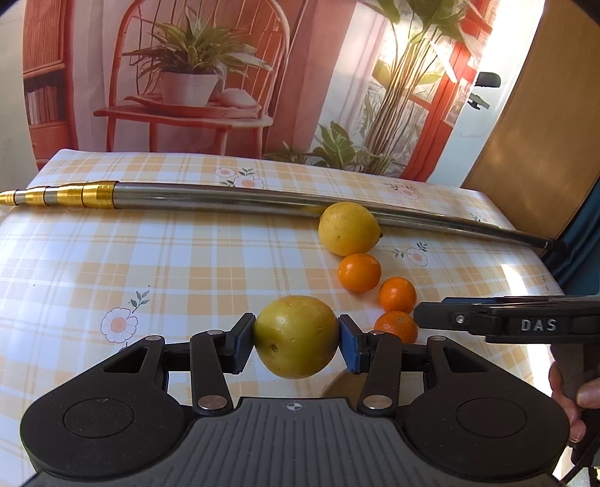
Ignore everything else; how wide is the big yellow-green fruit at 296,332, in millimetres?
approximately 39 mm
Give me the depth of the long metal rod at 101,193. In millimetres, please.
approximately 236 mm
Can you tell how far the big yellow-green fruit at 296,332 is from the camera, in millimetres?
approximately 116 mm
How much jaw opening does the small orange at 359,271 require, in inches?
approximately 1.6 in
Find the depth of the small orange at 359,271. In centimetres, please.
approximately 24.3 cm
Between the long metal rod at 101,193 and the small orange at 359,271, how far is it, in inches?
approximately 10.6 in
